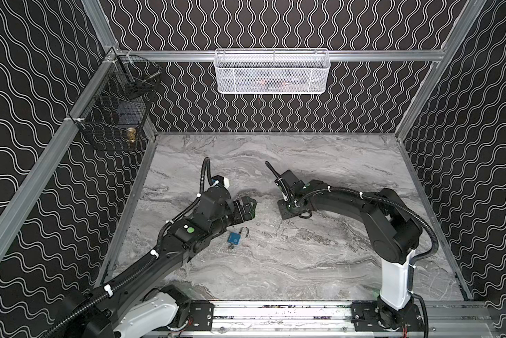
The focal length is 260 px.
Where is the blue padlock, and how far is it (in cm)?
(234, 238), 90.2 cm
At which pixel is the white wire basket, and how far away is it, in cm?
(303, 74), 95.8 cm
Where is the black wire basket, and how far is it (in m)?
(113, 117), 0.945 m
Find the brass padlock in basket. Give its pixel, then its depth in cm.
(131, 131), 82.6 cm
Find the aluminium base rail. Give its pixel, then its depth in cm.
(208, 318), 75.1 cm
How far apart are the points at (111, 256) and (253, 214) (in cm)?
57.3
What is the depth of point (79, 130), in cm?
72.2
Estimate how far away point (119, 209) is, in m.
0.995
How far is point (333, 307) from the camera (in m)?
0.787
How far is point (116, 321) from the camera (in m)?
0.429
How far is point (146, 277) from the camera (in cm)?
47.9
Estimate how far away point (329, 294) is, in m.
0.799
